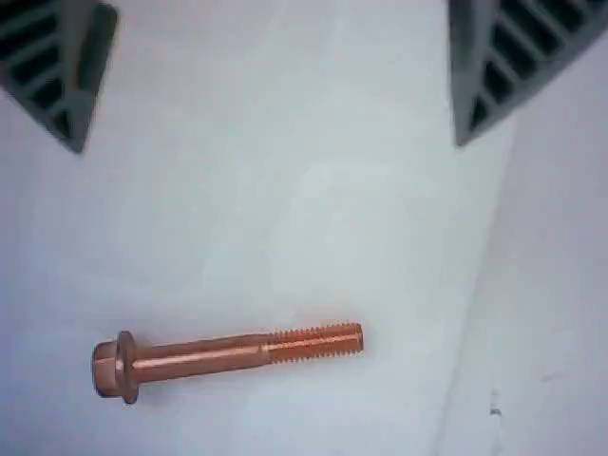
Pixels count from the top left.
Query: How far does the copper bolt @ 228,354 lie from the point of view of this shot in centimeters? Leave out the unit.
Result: 24.1
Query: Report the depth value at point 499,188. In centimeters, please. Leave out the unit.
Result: 26.7
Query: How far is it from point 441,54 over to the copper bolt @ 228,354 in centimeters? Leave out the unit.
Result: 23.8
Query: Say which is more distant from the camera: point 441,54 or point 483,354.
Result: point 441,54
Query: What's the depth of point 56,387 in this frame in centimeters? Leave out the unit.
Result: 25.9
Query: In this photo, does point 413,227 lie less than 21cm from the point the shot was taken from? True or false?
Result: false
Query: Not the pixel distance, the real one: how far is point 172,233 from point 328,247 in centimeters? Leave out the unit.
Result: 10.1
